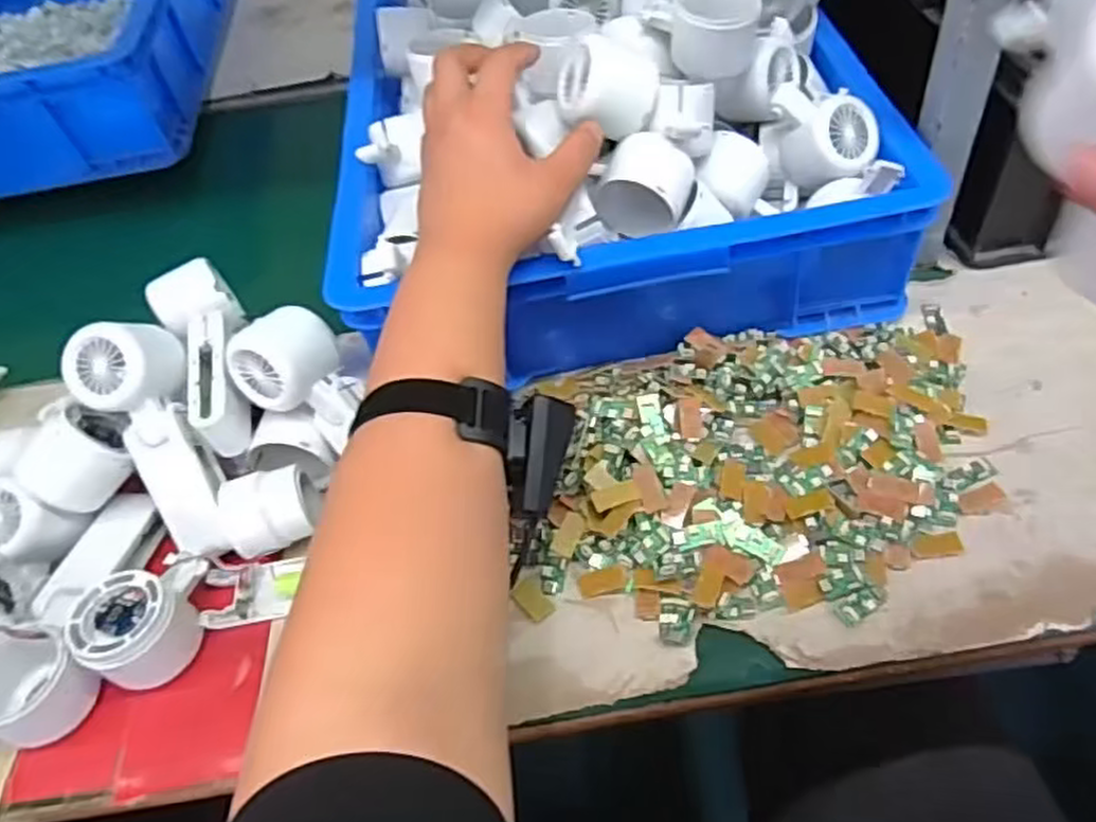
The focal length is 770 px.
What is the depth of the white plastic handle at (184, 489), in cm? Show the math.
Edge pixels: (142, 407), (222, 556)
True size: about 11.2 cm
Size in pixels = sqrt((222 - 142)^2 + (556 - 407)^2) = 169 px
Distance from the camera = focal length * true size / size in pixels = 770 * 11.2 / 169 = 51.0 cm
